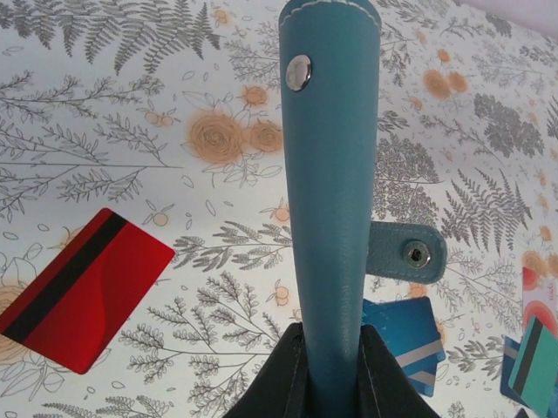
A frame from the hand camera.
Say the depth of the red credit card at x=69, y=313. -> roughly 214 mm
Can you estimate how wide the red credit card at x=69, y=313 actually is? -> roughly 54 mm
